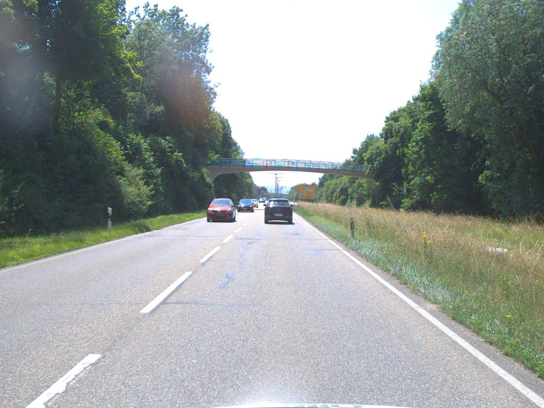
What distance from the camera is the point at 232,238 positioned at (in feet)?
68.6

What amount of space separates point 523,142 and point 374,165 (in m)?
43.9

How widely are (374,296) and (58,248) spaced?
9.75 meters

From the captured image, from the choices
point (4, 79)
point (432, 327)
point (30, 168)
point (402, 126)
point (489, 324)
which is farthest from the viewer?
point (402, 126)

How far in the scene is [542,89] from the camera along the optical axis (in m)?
28.3

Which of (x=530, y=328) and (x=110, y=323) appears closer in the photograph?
(x=530, y=328)

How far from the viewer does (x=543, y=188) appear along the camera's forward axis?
106 feet

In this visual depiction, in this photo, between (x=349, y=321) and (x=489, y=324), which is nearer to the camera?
(x=489, y=324)

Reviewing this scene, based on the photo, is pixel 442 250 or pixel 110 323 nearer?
pixel 110 323

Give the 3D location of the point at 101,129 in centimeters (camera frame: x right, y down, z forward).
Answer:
(-1206, -502, 3918)

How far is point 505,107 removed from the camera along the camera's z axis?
2930 cm

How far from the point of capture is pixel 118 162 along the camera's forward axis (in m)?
33.5

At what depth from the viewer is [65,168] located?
27.2 m

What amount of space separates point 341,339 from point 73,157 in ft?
78.0

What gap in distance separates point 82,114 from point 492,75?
2382 centimetres

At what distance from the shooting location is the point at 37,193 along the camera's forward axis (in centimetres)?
2340

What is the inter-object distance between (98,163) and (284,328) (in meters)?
23.9

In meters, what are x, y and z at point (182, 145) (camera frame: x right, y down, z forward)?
(-8.83, -5.47, 54.20)

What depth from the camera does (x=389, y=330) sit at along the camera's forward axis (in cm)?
650

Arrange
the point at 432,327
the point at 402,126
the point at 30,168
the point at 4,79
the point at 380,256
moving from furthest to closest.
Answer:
the point at 402,126 > the point at 4,79 > the point at 30,168 > the point at 380,256 > the point at 432,327

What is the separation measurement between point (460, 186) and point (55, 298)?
4610 centimetres

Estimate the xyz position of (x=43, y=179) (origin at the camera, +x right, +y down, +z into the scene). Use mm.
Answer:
(-9914, -1028, 24191)

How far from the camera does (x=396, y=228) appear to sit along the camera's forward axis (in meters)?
19.4
